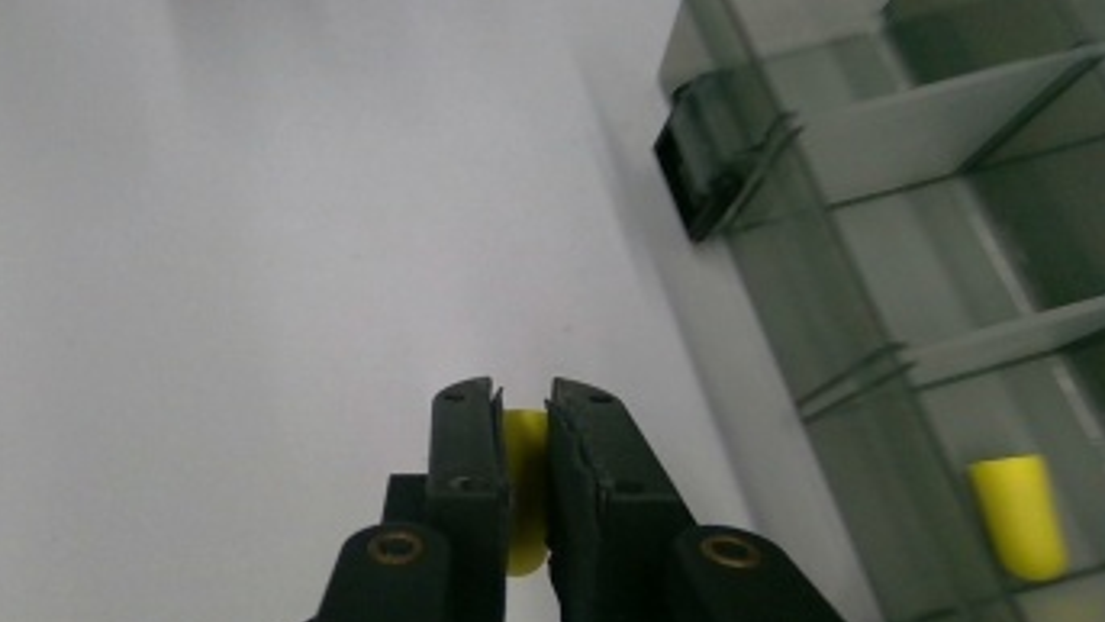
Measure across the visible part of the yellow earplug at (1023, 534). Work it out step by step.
True size ≈ 2.5 cm
Edge pixels: (1005, 459), (1034, 578)
Size in the image = sqrt((1034 - 1005)^2 + (578 - 459)^2) = 122 px
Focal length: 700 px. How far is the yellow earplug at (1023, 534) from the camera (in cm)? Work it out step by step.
Distance = focal length * true size / size in the image = 700 * 2.5 / 122 = 14.3 cm
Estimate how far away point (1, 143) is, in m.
0.189
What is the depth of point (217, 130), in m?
0.187
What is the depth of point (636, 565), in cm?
7.0
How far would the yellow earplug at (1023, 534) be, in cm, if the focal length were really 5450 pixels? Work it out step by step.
Distance = focal length * true size / size in the image = 5450 * 2.5 / 122 = 111.7 cm
